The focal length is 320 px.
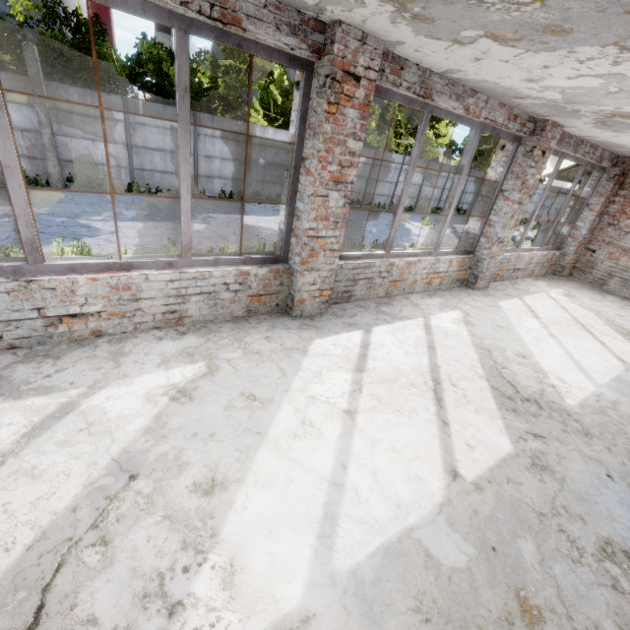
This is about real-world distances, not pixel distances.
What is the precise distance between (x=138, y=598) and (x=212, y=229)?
11315mm

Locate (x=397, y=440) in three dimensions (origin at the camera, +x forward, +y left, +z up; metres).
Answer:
(2.81, -0.73, -1.12)

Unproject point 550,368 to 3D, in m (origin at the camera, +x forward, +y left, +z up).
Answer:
(4.41, -3.30, -0.75)

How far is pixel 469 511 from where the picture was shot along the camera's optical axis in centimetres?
234

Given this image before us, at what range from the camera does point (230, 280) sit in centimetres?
384

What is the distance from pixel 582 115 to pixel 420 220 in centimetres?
1650

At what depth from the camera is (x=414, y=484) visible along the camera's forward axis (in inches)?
96.7

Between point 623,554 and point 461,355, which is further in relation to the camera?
point 461,355

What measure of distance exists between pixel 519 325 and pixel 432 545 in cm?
469

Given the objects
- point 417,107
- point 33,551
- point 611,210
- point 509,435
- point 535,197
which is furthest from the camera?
point 535,197

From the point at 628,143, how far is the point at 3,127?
941 cm

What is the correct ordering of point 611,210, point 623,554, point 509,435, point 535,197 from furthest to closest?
1. point 535,197
2. point 611,210
3. point 509,435
4. point 623,554

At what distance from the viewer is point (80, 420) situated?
2445mm

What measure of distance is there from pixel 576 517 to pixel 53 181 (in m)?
17.6

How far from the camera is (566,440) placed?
319 cm

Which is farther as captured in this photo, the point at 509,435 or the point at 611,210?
the point at 611,210

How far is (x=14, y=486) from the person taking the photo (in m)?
1.97

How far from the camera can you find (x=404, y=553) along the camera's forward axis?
6.59ft

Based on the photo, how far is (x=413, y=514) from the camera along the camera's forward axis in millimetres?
2246

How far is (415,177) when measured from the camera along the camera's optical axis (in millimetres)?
24453

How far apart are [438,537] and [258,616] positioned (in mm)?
1237

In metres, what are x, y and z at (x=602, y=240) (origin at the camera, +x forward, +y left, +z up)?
(8.80, -8.04, 2.08)

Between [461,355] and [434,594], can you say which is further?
[461,355]
